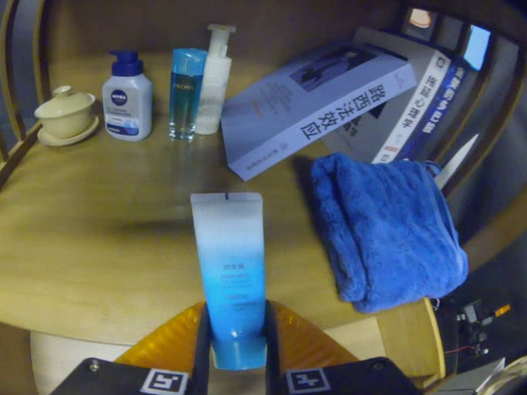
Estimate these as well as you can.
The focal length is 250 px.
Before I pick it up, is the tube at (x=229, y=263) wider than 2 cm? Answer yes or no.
yes
